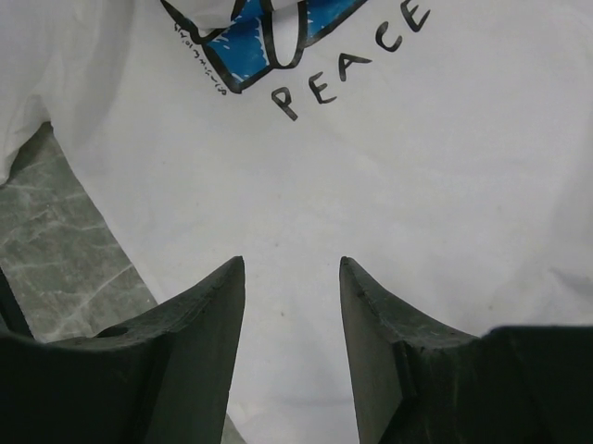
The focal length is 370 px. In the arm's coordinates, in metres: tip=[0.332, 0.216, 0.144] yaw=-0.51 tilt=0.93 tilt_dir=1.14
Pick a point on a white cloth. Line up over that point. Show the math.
White cloth: at (441, 171)
Going straight down, the gripper lands at: (316, 252)
Gap right in the picture ≈ 0.092 m
Gap up in the picture ≈ 0.059 m
Picture right, in the arm's axes = (cos(yaw), sin(yaw)) = (cos(-0.51), sin(-0.51)) = (0.873, -0.488)
Picture up, in the arm's axes = (-sin(yaw), cos(yaw)) = (0.488, 0.873)
Move = gap right * picture right + gap up * picture up = 0.092 * (0.873, -0.488) + 0.059 * (0.488, 0.873) = (0.109, 0.007) m
Goal = tip + move = (0.332, 0.216) + (0.109, 0.007) = (0.441, 0.223) m
Length of the move = sqrt(0.109^2 + 0.007^2) = 0.109 m
Already lined up (within 0.02 m)? 0.109 >= 0.02, so no
